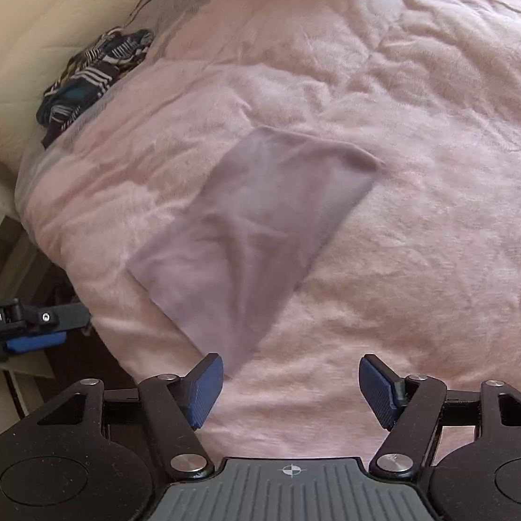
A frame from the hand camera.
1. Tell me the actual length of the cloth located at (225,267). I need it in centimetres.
about 26 centimetres
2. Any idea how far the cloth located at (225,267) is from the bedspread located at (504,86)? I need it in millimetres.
about 399 millimetres
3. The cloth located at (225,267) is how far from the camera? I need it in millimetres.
about 348 millimetres
